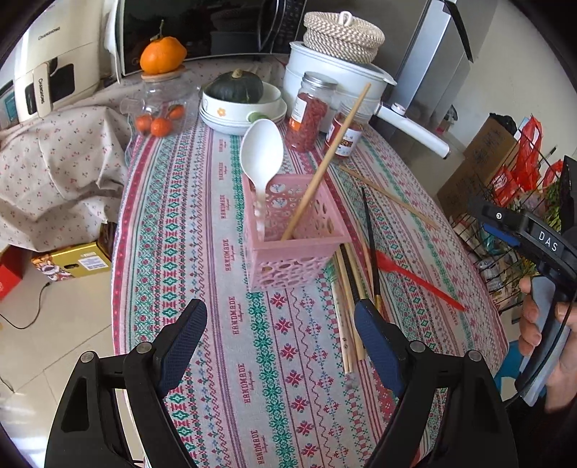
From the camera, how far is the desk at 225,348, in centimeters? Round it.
Roughly 19 cm
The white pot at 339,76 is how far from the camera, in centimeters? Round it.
Roughly 31 cm
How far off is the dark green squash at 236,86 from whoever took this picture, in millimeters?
Roughly 307 mm
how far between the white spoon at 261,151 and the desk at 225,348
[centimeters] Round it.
Roughly 18 cm
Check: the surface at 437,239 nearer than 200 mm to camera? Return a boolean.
False
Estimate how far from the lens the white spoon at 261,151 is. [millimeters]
Roughly 170 mm
